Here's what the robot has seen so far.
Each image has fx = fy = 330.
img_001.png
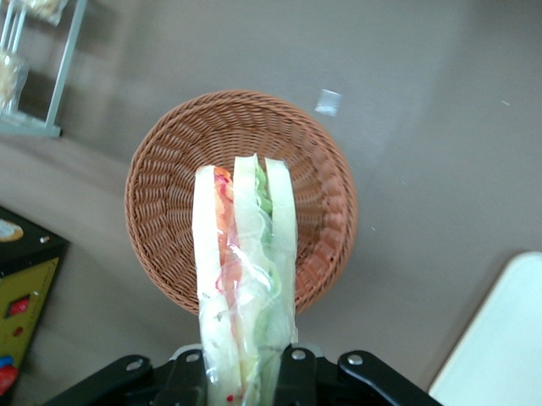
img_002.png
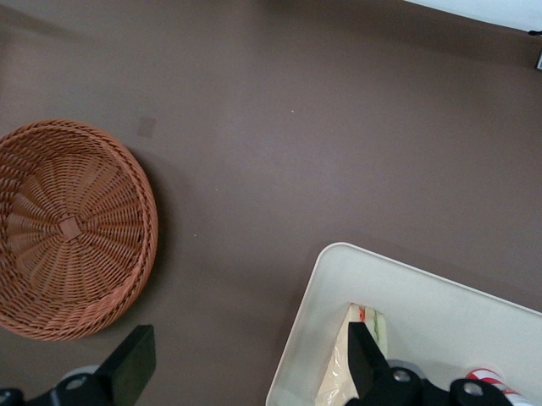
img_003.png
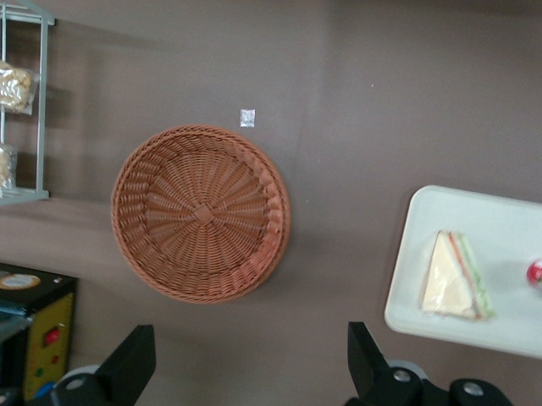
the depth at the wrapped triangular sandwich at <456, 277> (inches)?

22.7

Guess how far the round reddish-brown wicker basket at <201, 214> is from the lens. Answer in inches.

22.6

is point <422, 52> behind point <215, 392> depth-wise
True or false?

False

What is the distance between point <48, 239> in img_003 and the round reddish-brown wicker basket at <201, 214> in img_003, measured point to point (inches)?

11.9

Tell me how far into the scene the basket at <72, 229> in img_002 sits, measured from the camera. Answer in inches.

18.6

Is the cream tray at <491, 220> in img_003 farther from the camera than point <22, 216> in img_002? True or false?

True

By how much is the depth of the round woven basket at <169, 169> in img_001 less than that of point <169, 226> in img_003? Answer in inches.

5.3

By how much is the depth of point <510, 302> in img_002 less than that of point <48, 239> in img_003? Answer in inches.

7.6

